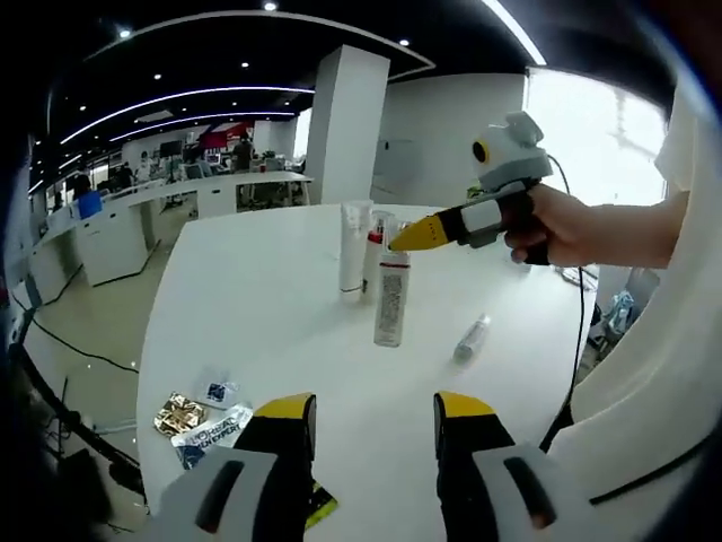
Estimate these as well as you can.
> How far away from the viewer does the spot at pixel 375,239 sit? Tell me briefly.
40.0 cm.
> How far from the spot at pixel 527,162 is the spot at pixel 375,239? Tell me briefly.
About 27.6 cm apart.
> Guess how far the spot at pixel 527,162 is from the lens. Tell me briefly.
Depth: 16.5 cm.
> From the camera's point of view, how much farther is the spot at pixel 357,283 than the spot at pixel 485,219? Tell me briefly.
Approximately 25.5 cm.
